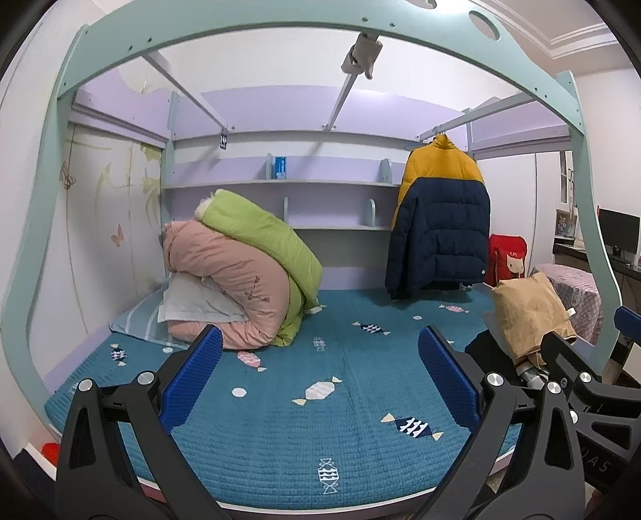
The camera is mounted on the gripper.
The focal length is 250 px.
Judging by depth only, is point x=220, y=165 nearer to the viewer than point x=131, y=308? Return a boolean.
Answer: False
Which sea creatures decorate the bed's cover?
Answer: Fish
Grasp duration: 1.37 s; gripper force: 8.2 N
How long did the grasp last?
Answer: The grasp lasted 1.37 s.
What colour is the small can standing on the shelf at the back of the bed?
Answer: Blue
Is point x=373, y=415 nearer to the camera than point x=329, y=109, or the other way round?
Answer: Point x=373, y=415.
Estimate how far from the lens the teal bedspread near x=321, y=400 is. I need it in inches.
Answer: 23 inches.
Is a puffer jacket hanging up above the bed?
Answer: Yes, it is.
